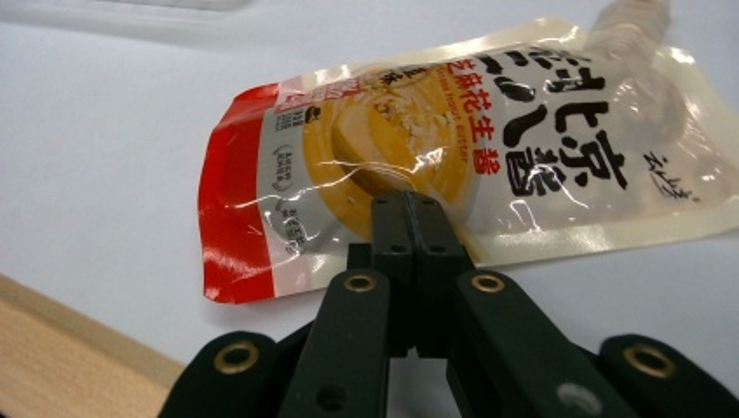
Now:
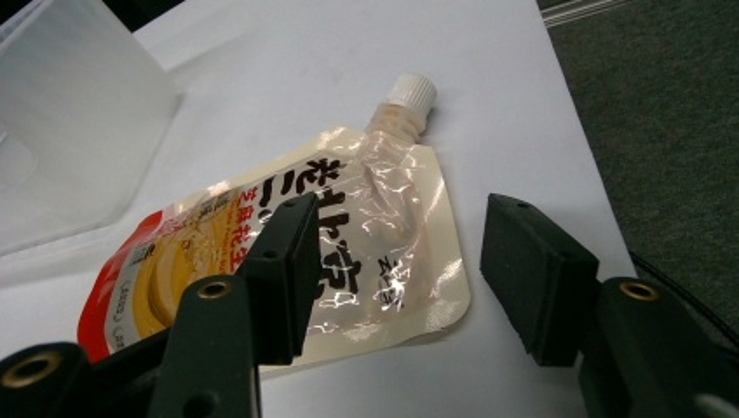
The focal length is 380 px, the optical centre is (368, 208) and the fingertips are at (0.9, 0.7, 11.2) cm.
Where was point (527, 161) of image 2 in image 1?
out of view
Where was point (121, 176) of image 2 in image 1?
out of view
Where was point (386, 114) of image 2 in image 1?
[634, 7]
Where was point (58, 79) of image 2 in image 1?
out of view
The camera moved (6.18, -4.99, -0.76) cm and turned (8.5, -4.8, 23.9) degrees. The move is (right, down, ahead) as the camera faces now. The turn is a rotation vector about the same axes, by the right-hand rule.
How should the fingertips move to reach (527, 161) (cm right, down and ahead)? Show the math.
Match in image 1: out of view, so can't triangulate
Estimated depth ≈ 12.5 cm
Right of the camera = (x - centre x) * depth / focal length = (527 - 368) * 12.5 / 380 = 5.2 cm
Down from the camera = (y - centre y) * depth / focal length = (161 - 208) * 12.5 / 380 = -1.5 cm
From the fingertips = (right, down, depth) - fingertips = (5.2, -1.5, 12.5) - (0.9, 0.7, 11.2) = (4.3, -2.2, 1.3) cm
Between the fingers? no
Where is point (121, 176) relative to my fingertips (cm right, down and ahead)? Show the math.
Match in image 1: out of view, so can't triangulate
Estimated depth ≈ 23.5 cm
Right of the camera ≈ -15.5 cm
Down from the camera ≈ -2.0 cm
From the fingertips = (right, down, depth) - fingertips = (-15.5, -2.0, 23.5) - (0.9, 0.7, 11.2) = (-16.4, -2.7, 12.3) cm
Between the fingers? no
